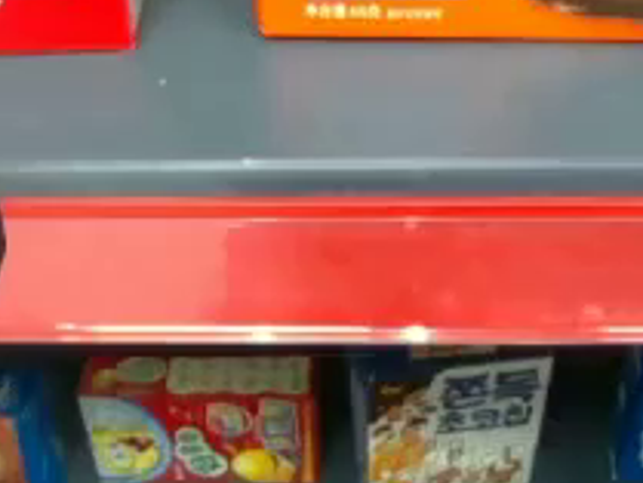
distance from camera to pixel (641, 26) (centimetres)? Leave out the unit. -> 29.2
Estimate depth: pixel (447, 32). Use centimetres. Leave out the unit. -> 29.4
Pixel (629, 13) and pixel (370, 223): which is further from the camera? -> pixel (629, 13)
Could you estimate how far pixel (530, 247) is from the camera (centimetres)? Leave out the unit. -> 25.2
